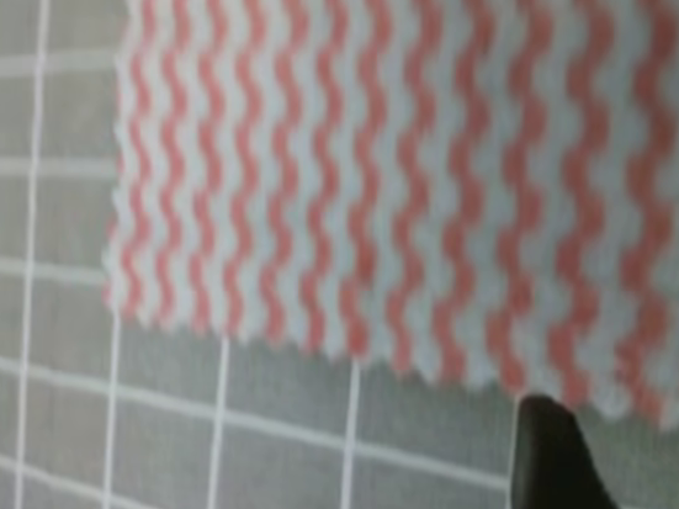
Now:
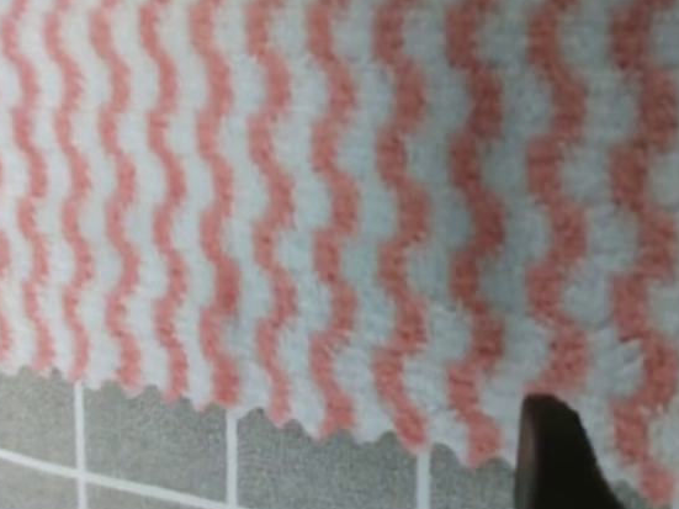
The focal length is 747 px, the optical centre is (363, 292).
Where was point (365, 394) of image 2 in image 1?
[476, 349]
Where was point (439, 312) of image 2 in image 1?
[541, 285]
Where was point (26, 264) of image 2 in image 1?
[195, 242]
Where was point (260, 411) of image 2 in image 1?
[384, 361]
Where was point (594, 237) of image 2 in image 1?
[670, 230]
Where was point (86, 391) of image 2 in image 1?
[233, 344]
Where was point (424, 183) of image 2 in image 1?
[537, 185]
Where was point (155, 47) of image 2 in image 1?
[328, 75]
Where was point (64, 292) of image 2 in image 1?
[225, 265]
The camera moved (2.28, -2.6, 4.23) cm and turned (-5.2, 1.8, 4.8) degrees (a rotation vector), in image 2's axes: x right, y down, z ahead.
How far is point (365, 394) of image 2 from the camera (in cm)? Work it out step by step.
In image 1: (476, 349)
Lens distortion: small
With the camera's turn undone = (476, 349) rotated by (5.2, -1.8, -4.8) degrees = (453, 272)
Parallax in y = 272 − 394 = -122 px
Pixels from centre = 272 − 292 = -20 px
Depth = (focal length × move down − pixels from centre × move ahead) / parallax = (747 × (-2.6) − (-20) × 4.23) / (-122) = (-1942.2 − (-84.6)) / (-122) = -1857.6 / (-122) = 15.2 cm
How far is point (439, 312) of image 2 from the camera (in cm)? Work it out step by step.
In image 1: (541, 285)
Lens distortion: small
With the camera's turn undone = (541, 285) rotated by (5.2, -1.8, -4.8) degrees = (513, 203)
Parallax in y = 203 − 312 = -109 px
Pixels from centre = 203 − 292 = -89 px
Depth = (focal length × move down − pixels from centre × move ahead) / parallax = (747 × (-2.6) − (-89) × 4.23) / (-109) = (-1942.2 − (-376.47)) / (-109) = -1565.73 / (-109) = 14.4 cm
